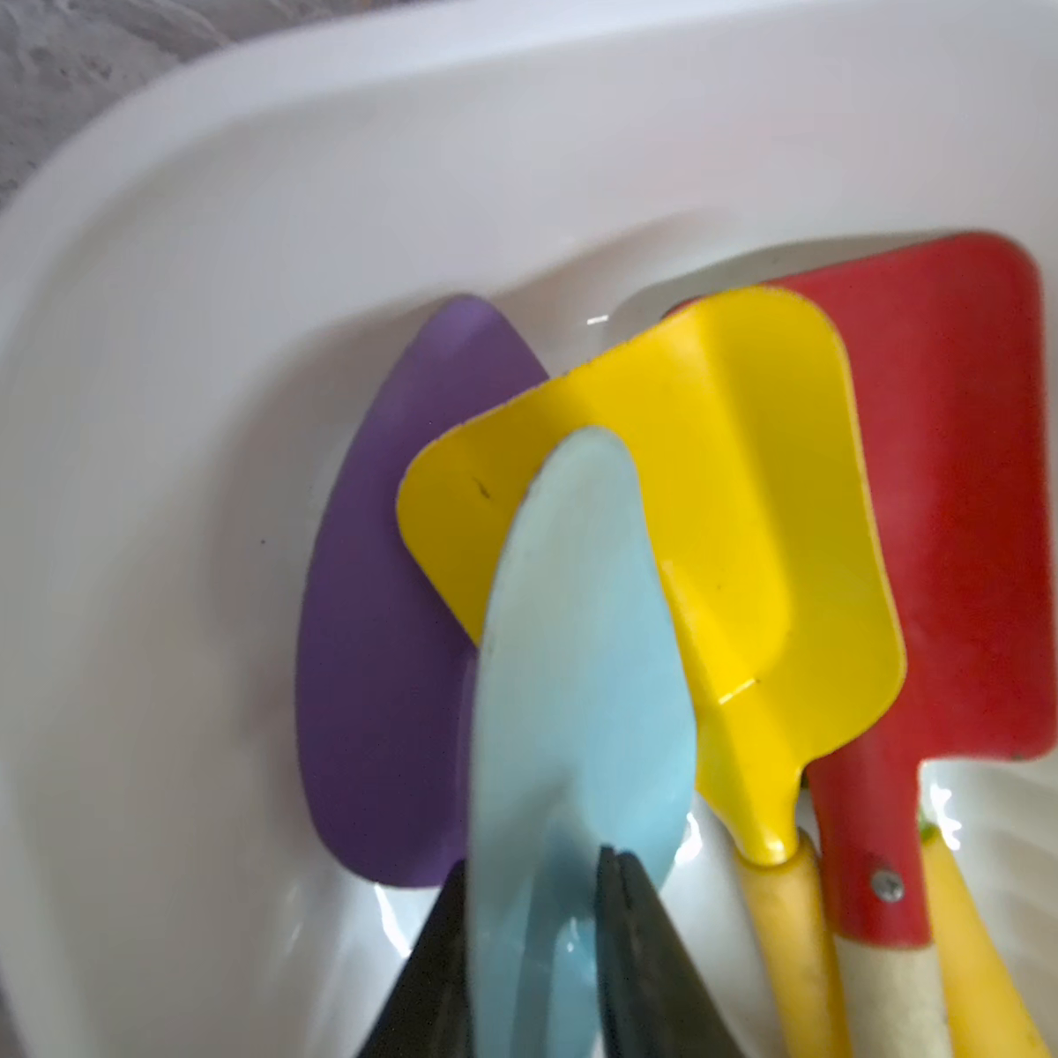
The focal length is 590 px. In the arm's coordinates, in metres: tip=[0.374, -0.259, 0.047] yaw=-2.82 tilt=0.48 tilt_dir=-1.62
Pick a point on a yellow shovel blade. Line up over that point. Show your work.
Yellow shovel blade: pixel (721, 394)
Where the gripper would land: (544, 876)
Offset right in the picture ≈ 0.031 m
Offset up in the picture ≈ 0.073 m
Picture right, in the arm's axes = (cos(yaw), sin(yaw)) = (cos(-2.82), sin(-2.82)) = (-0.949, -0.316)
Picture up, in the arm's axes = (-sin(yaw), cos(yaw)) = (0.316, -0.949)
Move = offset right · picture right + offset up · picture up = 0.031 · (-0.949, -0.316) + 0.073 · (0.316, -0.949) = (-0.006, -0.079) m
New position = tip + move = (0.374, -0.259) + (-0.006, -0.079) = (0.368, -0.338) m
Length of the move = √((-0.006)² + (-0.079)²) = 0.079 m
Lined up before the move (within 0.02 m)? 0.079 ≥ 0.02, so no
